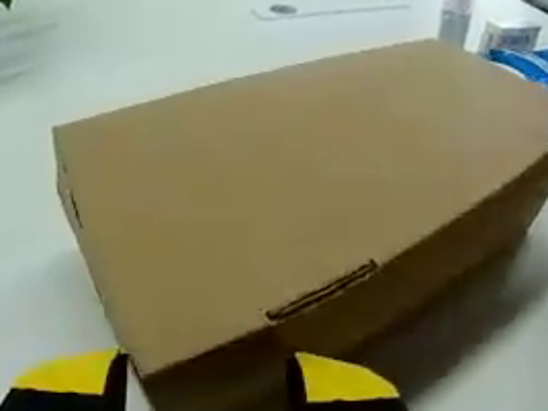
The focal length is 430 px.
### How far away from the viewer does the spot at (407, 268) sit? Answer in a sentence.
It's roughly 15.4 centimeters from the lens.

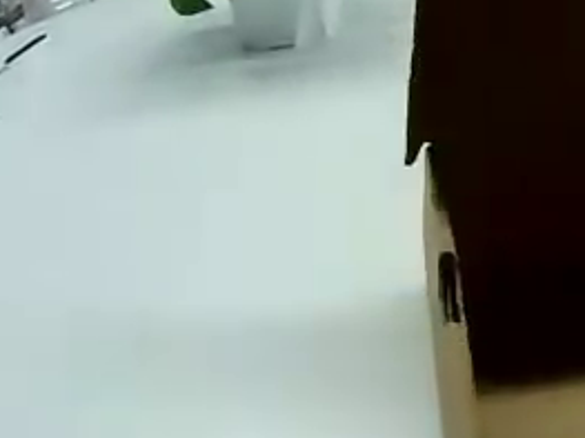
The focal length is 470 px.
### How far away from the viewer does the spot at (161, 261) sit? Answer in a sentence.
It's roughly 31.1 centimeters from the lens.

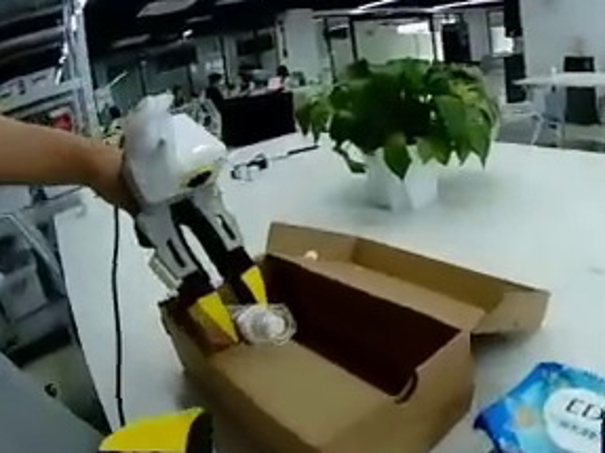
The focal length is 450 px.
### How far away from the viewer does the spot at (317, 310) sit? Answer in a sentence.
It's roughly 48.3 centimeters from the lens.

